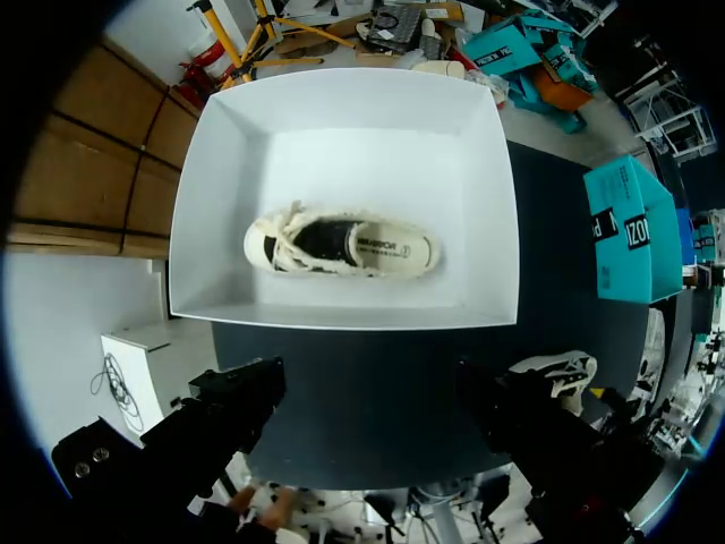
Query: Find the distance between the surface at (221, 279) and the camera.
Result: The estimated depth of the surface at (221, 279) from the camera is 31.1cm.
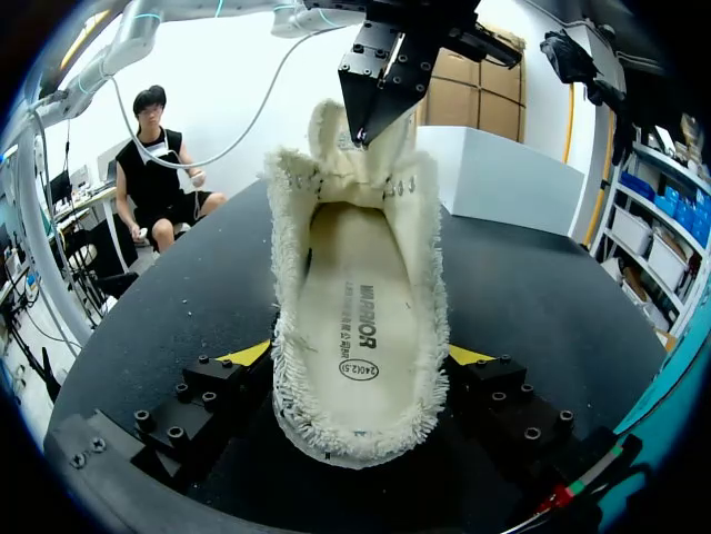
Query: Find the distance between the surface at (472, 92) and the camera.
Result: The estimated depth of the surface at (472, 92) from the camera is 103.8cm.
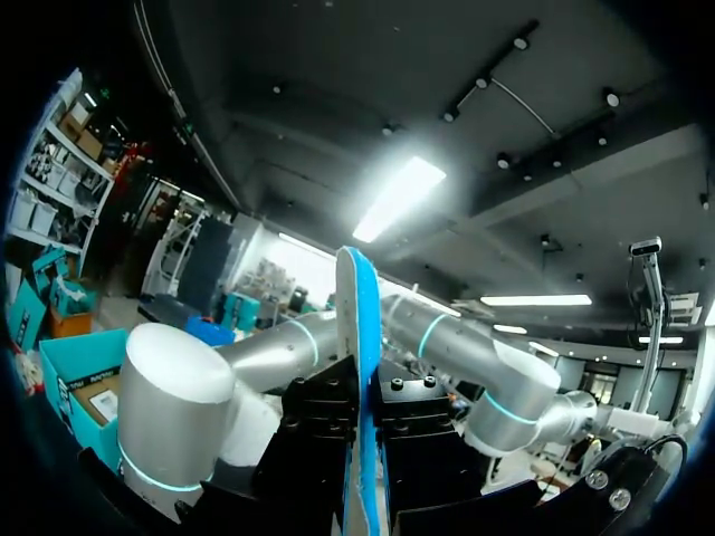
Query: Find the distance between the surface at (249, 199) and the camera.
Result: The estimated depth of the surface at (249, 199) from the camera is 525.1cm.
